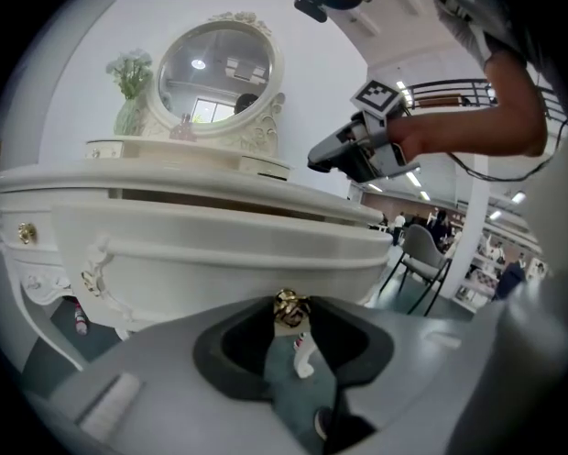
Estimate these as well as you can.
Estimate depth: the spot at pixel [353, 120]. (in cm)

17.6

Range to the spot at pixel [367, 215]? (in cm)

25.0

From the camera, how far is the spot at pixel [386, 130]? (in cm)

14.5

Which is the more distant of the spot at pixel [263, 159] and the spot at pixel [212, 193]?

spot at pixel [263, 159]

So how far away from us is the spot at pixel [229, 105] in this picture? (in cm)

42.3

